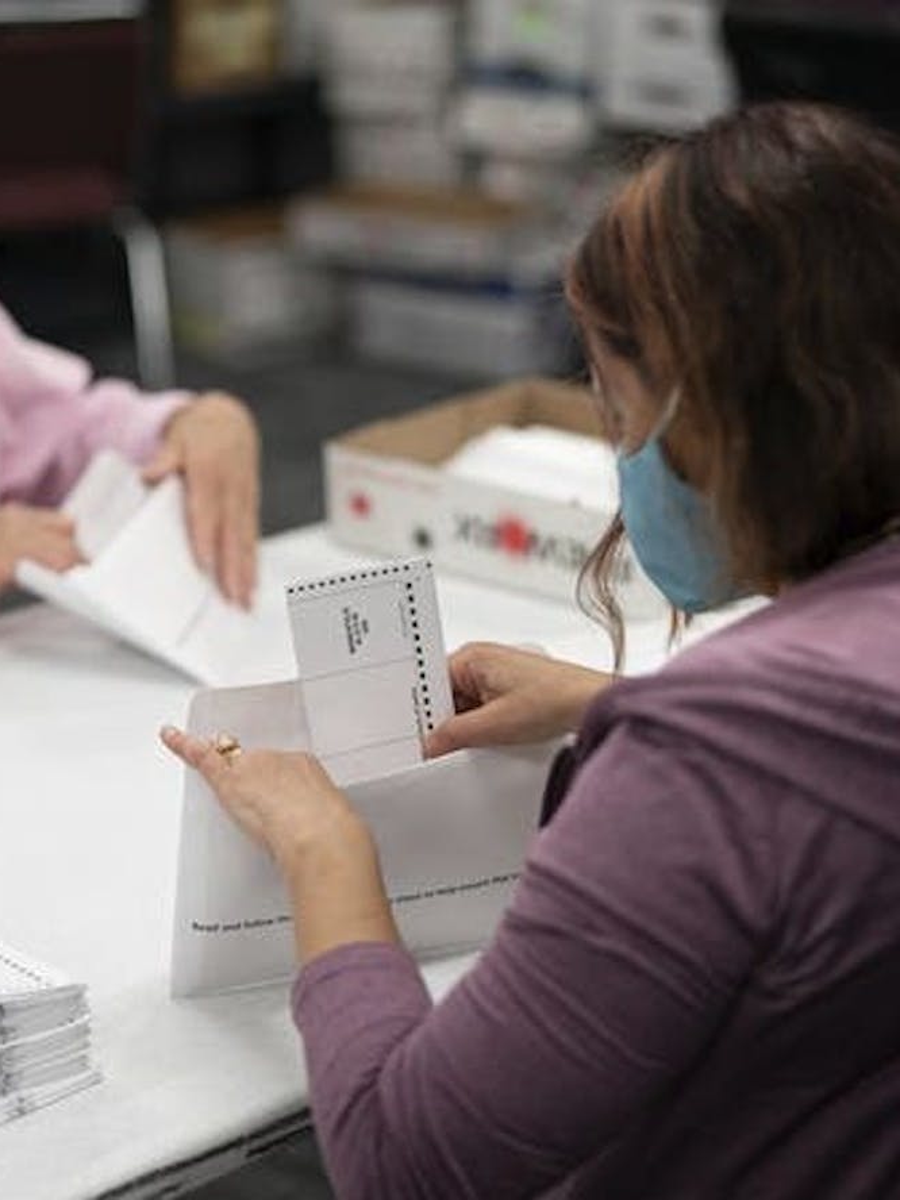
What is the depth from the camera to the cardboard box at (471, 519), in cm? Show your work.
Opposite edges: (325, 521), (664, 606)
Real size across the line of sight: about 32.0 cm
Apparent size = sqrt((664 - 325)^2 + (606 - 521)^2) = 349 px
Focal length: about 2570 px
Depth = focal length * real size / apparent size = 2570 * 32.0 / 349 = 235.6 cm
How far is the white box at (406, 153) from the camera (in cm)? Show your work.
Opposite edges: (335, 155), (460, 155)
Real size across the line of sight: about 26.7 cm
Apparent size = 460 - 335 = 125 px
Depth = focal length * real size / apparent size = 2570 * 26.7 / 125 = 549.0 cm
